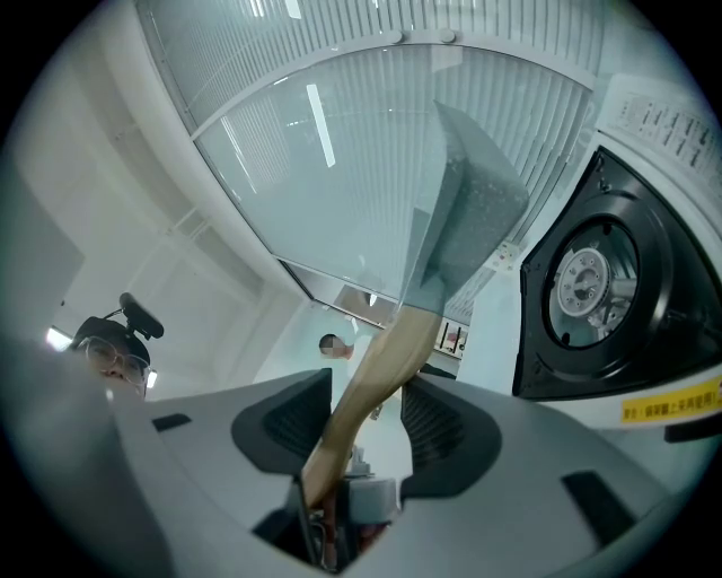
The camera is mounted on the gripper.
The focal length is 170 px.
- nearer to lens (the spot at pixel <246, 236> / the spot at pixel <280, 356>): The spot at pixel <246, 236>
- depth to the spot at pixel <380, 413>: 1.5m
- camera-nearest of the spot at pixel <256, 181> and the spot at pixel <320, 296>: The spot at pixel <256, 181>
- the spot at pixel <240, 256> depth value: 2.2m
